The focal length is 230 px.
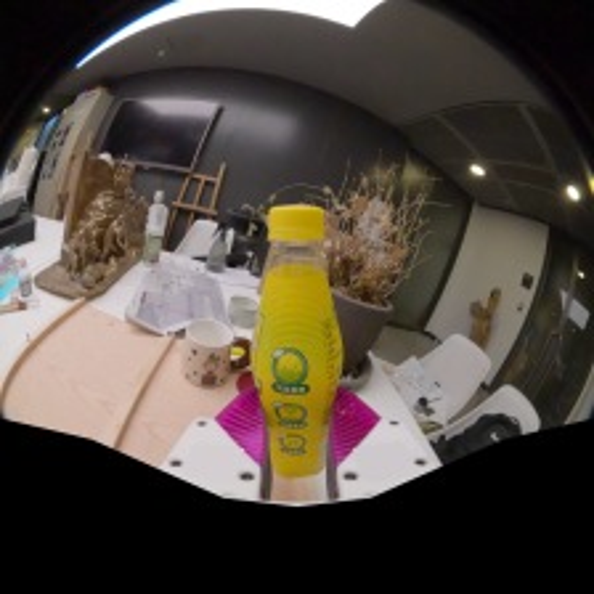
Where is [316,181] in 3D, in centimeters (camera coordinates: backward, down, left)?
(-234.5, -126.8, -21.5)

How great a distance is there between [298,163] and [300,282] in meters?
2.573

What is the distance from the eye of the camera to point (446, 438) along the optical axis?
0.736 m

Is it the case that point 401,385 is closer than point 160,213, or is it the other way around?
point 401,385

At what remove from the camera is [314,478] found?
24.8cm

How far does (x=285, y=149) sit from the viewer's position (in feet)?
7.045

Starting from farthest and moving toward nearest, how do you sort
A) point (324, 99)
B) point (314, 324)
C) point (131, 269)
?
point (324, 99) → point (131, 269) → point (314, 324)

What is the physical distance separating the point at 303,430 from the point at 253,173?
2.535 m

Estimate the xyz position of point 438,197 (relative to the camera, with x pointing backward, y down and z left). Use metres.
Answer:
(-2.892, -1.548, -2.218)

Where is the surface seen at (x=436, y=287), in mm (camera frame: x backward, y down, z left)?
(-3530, -150, -2420)

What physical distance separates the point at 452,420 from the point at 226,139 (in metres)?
3.727

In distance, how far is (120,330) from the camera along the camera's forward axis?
38.8 cm

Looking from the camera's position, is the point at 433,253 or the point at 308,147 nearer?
the point at 308,147

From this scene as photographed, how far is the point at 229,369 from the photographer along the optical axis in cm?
40.4

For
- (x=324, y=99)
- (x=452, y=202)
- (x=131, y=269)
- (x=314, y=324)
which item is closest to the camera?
(x=314, y=324)

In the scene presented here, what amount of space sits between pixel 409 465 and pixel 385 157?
3088 mm

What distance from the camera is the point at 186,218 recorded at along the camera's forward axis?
2238 mm

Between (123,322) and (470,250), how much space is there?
4.437 meters

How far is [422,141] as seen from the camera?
2206mm

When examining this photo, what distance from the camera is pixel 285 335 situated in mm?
103

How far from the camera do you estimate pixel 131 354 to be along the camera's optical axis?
0.349 m

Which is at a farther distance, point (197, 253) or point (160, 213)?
point (160, 213)

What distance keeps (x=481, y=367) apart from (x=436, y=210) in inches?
115.17
